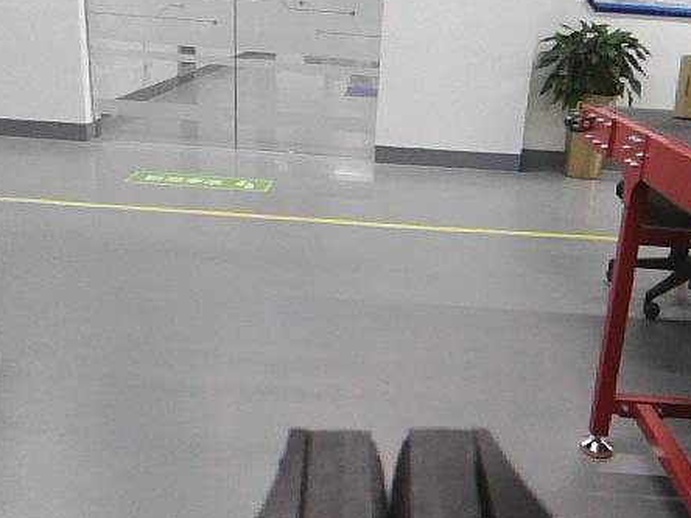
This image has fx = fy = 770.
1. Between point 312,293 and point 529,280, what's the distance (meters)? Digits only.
0.86
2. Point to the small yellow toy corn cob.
not in view
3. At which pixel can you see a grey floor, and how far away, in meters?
125,394, 1.98 metres
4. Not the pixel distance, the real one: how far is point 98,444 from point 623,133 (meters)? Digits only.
1.40
